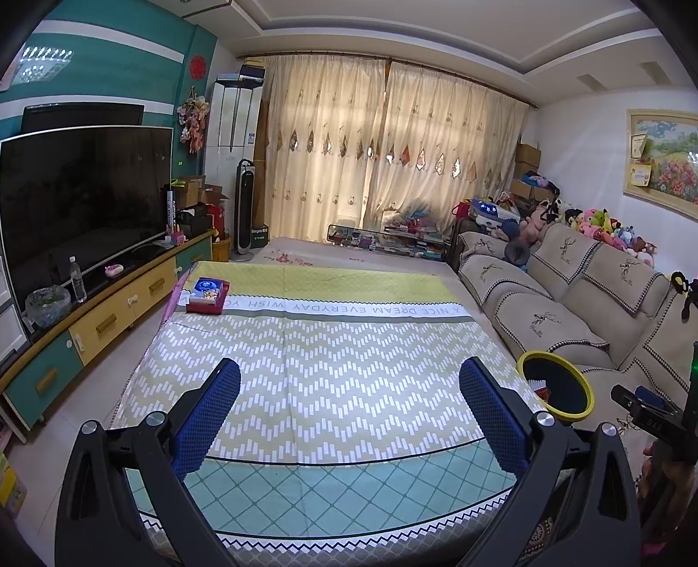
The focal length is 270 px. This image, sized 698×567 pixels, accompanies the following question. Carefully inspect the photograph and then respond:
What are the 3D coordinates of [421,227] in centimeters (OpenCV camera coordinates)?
(80.8, -61.9, 288.9)

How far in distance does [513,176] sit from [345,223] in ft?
6.990

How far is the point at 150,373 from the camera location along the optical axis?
283 mm

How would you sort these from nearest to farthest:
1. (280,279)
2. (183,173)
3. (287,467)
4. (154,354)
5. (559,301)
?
(287,467) < (154,354) < (280,279) < (559,301) < (183,173)

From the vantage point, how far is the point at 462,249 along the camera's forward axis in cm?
238.5

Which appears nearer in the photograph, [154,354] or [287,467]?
[287,467]

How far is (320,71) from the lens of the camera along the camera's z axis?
232.8 centimetres

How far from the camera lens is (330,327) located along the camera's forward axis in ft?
1.529

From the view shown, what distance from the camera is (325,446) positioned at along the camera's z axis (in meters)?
0.256

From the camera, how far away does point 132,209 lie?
4.588 feet

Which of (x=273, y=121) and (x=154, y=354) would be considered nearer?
(x=154, y=354)

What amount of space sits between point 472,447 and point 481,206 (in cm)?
250.1

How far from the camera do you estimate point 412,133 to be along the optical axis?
2.596m

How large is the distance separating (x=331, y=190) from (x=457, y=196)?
1450mm

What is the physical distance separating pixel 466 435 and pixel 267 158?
314.1cm

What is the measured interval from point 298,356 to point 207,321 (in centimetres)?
18.0

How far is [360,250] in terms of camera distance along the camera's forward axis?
8.851ft

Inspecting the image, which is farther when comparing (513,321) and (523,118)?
(523,118)

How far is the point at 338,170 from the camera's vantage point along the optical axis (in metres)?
2.841

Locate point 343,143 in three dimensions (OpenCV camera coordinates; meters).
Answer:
(-0.063, -1.552, 2.712)

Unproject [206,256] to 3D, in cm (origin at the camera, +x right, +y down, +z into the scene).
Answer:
(-122.1, -24.1, 208.9)

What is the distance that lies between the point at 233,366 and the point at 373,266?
2.248 m

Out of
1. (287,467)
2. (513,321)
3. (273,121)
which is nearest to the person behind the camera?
(287,467)
